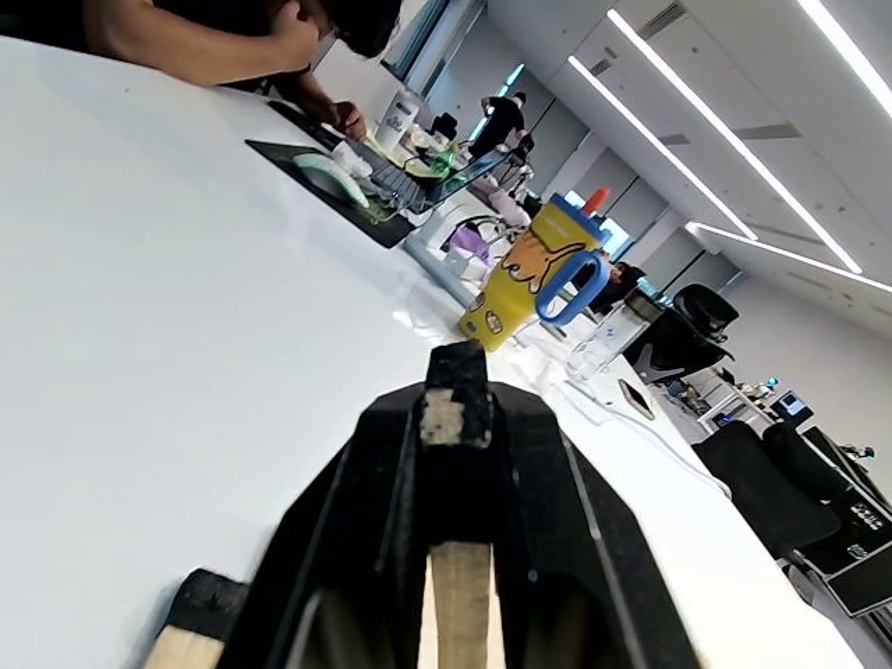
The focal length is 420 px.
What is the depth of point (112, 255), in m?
0.250
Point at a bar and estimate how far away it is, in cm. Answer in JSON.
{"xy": [460, 613], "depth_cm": 8.4}
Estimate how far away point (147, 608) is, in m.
0.138
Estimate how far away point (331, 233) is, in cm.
51.9
